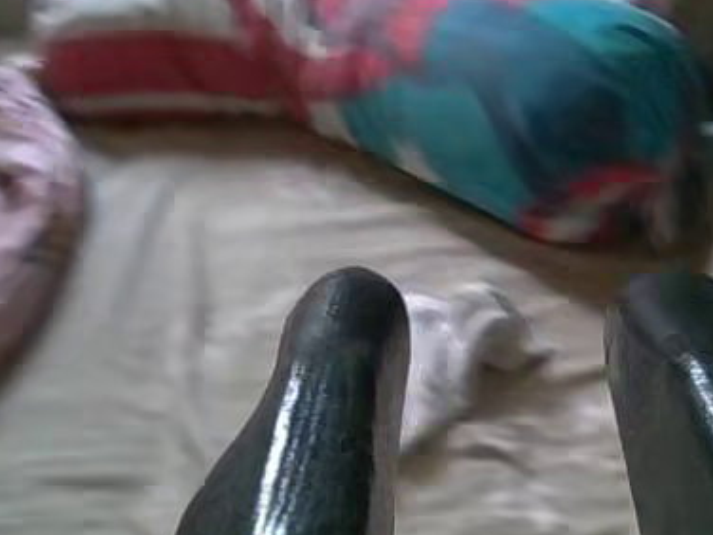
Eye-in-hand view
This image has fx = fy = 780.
Relative to the camera, the white cloth seen at x=457, y=350 sits at a depth of 542 mm.
For the surface at x=558, y=530 versus the surface at x=226, y=14, the deeper object is the surface at x=226, y=14.
The z-distance from the camera to the surface at x=459, y=450 is 506 mm.
